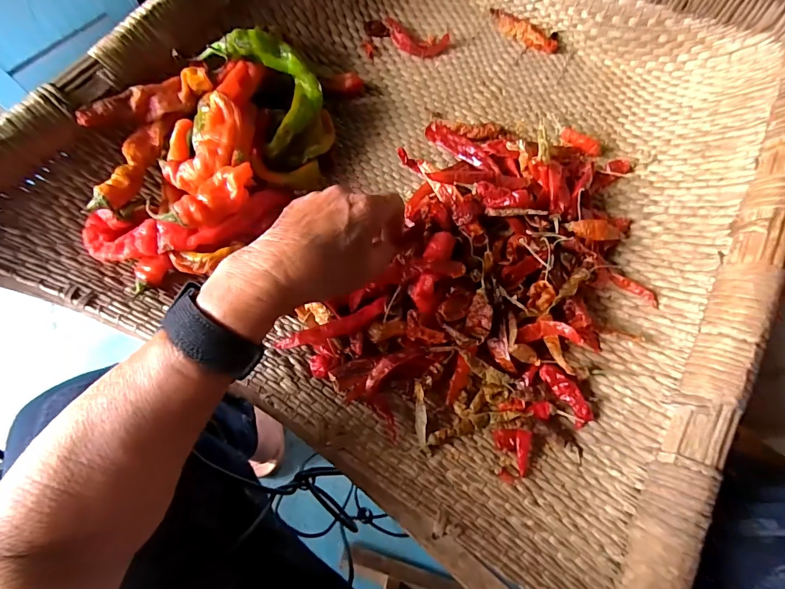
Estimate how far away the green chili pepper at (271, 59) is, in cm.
37.2
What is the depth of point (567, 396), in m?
0.332
